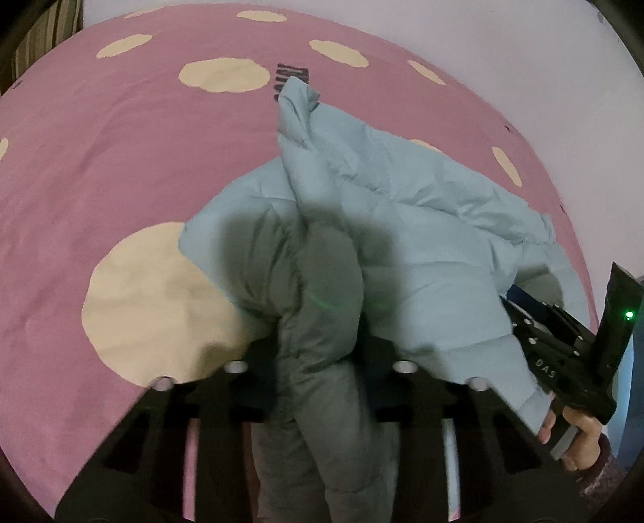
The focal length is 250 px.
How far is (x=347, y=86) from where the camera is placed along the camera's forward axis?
26.1cm

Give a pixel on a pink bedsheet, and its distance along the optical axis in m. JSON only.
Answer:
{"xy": [120, 161], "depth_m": 0.129}

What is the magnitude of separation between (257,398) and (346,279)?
6.1 centimetres

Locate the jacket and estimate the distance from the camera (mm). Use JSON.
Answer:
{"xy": [386, 241], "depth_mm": 141}

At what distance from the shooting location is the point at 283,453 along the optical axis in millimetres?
83

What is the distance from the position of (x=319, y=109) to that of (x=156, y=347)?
0.602 feet

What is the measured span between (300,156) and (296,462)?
0.502ft

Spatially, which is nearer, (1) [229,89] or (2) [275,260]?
(2) [275,260]

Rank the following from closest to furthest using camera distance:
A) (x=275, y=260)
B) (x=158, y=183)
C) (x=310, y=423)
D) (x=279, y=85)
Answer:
(x=310, y=423) → (x=275, y=260) → (x=158, y=183) → (x=279, y=85)

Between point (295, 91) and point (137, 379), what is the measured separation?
199 mm

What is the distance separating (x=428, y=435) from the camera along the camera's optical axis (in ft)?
0.158

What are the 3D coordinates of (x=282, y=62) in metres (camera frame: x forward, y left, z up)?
(0.241, 0.053, 0.258)

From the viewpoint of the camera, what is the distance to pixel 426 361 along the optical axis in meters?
0.111

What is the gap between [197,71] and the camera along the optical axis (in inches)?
7.45

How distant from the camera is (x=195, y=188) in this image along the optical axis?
0.473 ft

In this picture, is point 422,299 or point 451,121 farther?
point 451,121

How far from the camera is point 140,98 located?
0.153m

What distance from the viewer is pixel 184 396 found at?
0.207 feet

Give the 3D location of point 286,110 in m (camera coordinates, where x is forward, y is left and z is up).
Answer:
(0.138, 0.024, 0.098)
